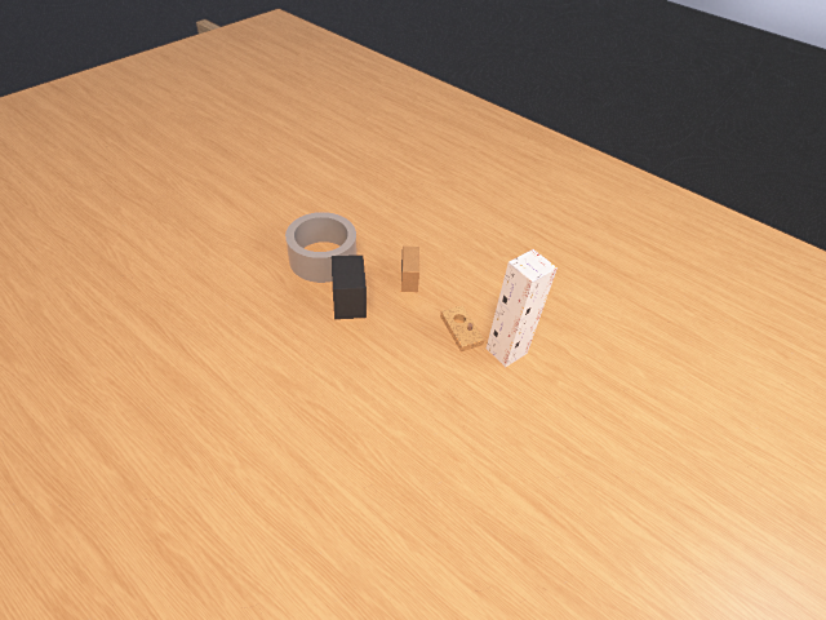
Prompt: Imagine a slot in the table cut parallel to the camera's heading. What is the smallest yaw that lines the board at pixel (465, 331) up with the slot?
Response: 27 deg

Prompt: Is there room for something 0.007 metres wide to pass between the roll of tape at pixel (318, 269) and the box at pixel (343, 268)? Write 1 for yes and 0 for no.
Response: 1

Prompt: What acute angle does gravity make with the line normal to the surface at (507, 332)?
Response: 90 deg

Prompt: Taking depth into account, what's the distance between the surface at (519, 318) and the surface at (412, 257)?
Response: 0.203 metres

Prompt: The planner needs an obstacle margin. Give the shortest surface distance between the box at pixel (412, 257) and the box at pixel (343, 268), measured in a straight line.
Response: 0.052 metres

